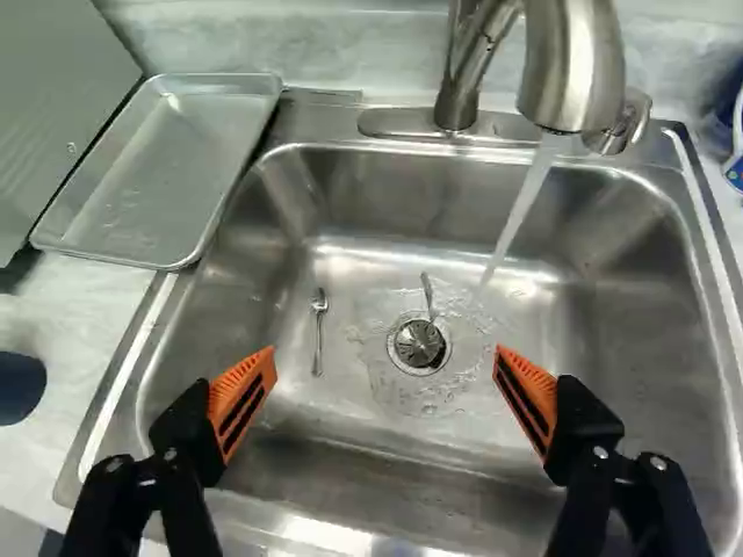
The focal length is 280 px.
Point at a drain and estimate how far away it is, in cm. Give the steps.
Position in the image: (419, 347)
Edges: (389, 334), (447, 359)
Apparent size = √((447 − 389)² + (359 − 334)²) = 63 px
Physical size ≈ 11.0 cm
Depth = focal length × physical size / apparent size = 280 × 11.0 / 63 = 48.9 cm
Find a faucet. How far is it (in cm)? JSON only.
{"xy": [571, 93], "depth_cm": 13.4}
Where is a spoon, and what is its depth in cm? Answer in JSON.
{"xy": [318, 304], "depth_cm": 50.4}
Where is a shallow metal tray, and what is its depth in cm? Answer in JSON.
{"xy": [143, 200], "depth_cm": 35.7}
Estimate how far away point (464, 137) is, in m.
0.36
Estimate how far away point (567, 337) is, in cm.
45.4
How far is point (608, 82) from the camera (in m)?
0.13
